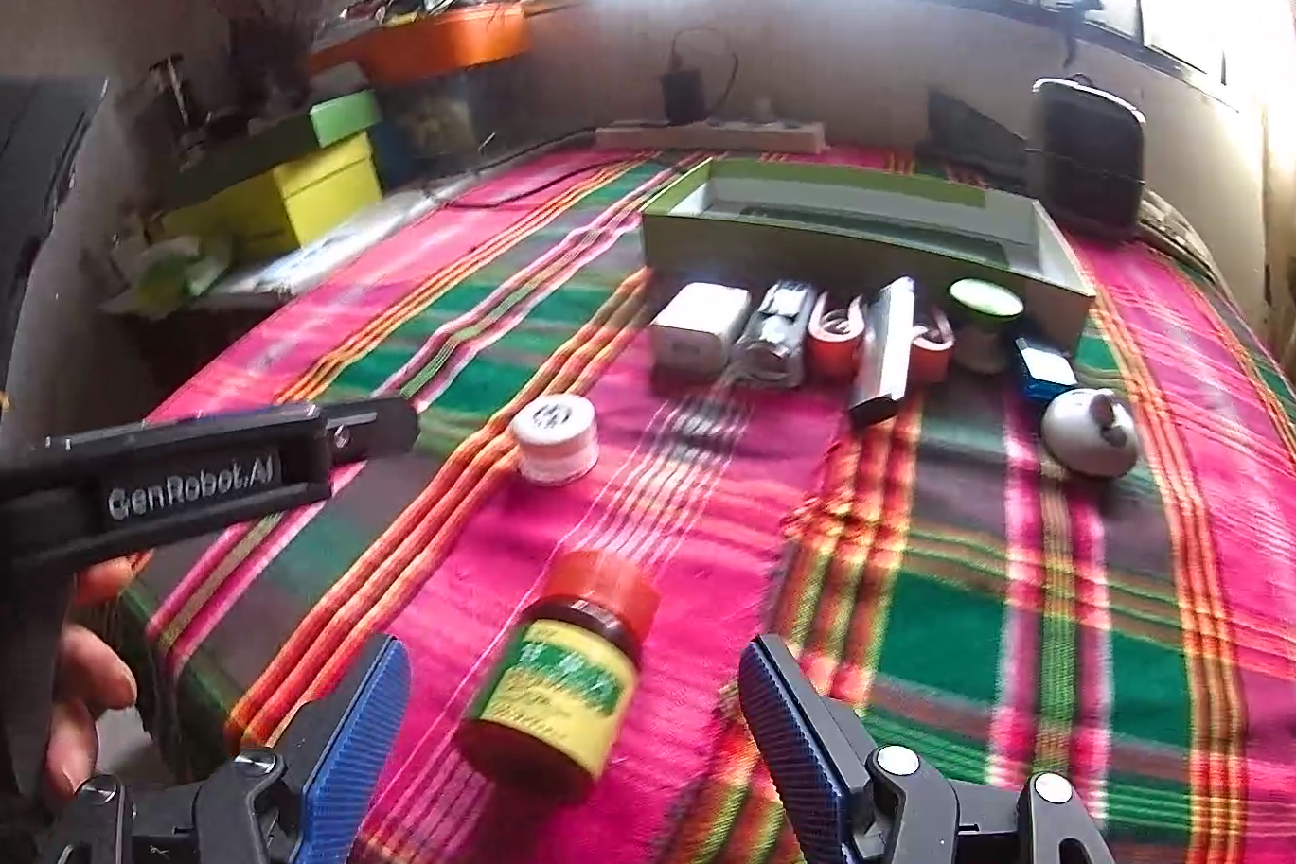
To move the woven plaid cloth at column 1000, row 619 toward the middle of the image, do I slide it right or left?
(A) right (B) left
(B) left
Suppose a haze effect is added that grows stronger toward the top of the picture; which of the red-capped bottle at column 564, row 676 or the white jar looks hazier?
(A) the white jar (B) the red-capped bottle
(A) the white jar
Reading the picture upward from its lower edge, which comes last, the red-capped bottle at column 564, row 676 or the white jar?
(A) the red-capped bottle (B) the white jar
(B) the white jar
